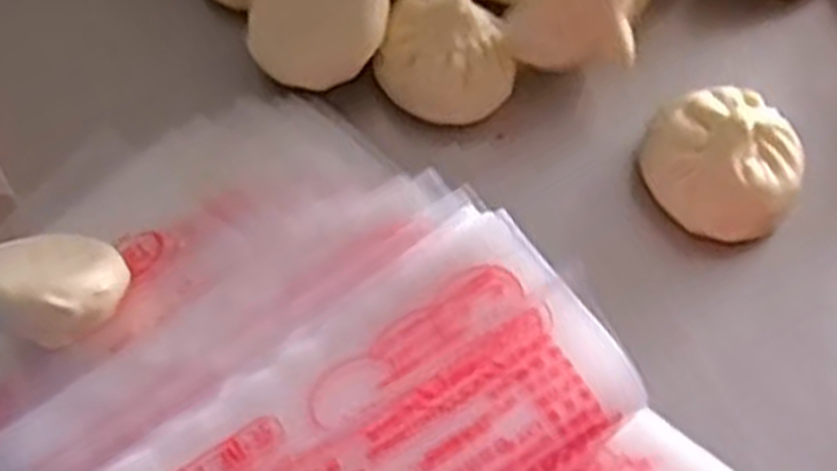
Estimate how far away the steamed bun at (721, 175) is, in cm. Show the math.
Opposite edges: (636, 165), (804, 165)
Actual span ~ 8.3 cm
Apparent span = 804 - 636 = 168 px
Focal length ~ 1060 px
Distance = focal length * actual span / apparent span = 1060 * 8.3 / 168 = 52.4 cm
